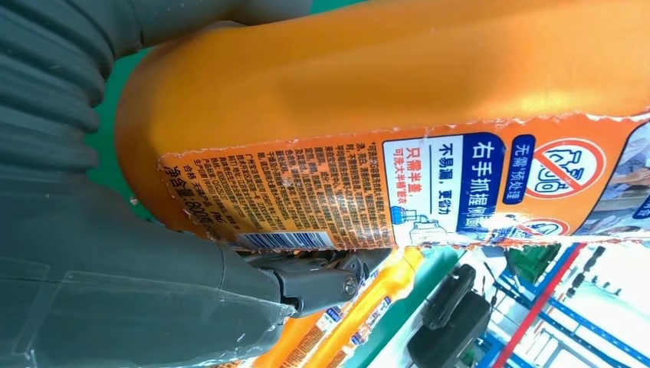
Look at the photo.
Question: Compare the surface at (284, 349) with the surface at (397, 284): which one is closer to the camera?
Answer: surface at (284, 349)

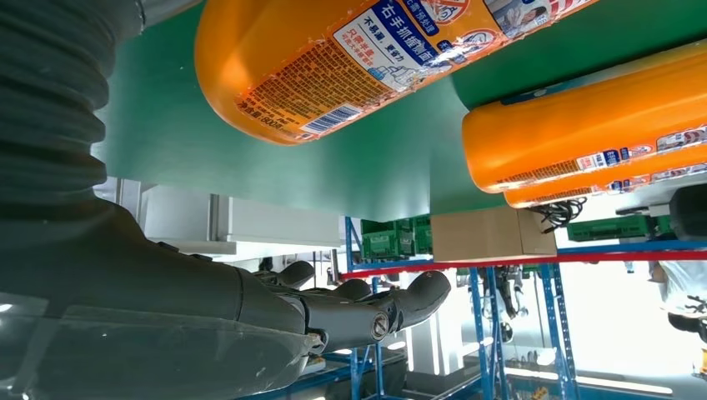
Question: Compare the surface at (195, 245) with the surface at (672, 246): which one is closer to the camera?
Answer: surface at (195, 245)

